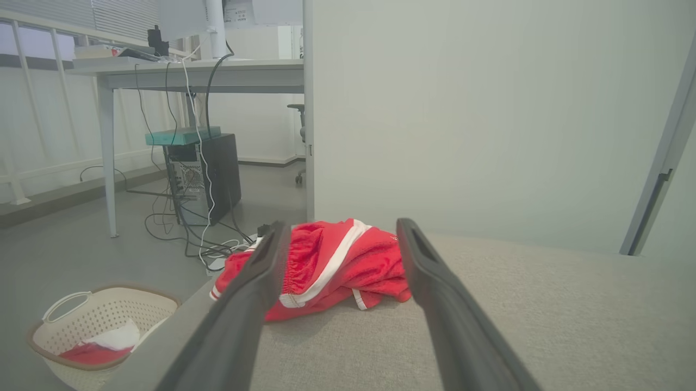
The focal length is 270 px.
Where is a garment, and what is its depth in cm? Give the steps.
Position in the image: (344, 254)
Edge pixels: (327, 222), (337, 302)
Size in the image = √((337 - 327)² + (302 - 222)²) = 81 px
Actual size ≈ 9.6 cm
Distance = focal length · actual size / size in the image = 270 · 9.6 / 81 = 32.0 cm
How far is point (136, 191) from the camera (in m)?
1.926
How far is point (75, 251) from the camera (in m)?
1.156
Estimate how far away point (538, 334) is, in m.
0.288
